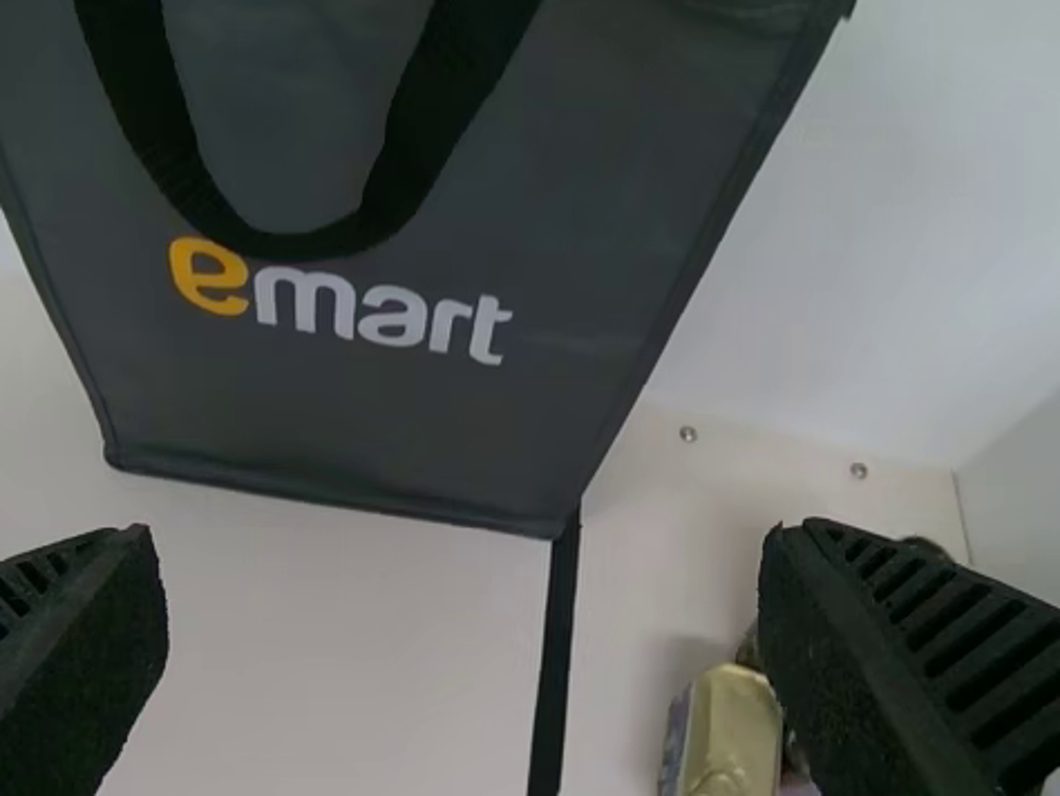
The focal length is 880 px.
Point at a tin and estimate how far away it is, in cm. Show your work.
Position in the image: (730, 738)
Edge pixels: (666, 752), (779, 765)
Size in pixels = √((779 - 666)² + (765 - 752)²) = 114 px
Real size ≈ 6.4 cm
Distance from the camera = focal length × real size / size in pixels = 880 × 6.4 / 114 = 49.4 cm
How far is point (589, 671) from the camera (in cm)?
55.1
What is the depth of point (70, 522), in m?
0.527
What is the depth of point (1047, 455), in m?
0.602
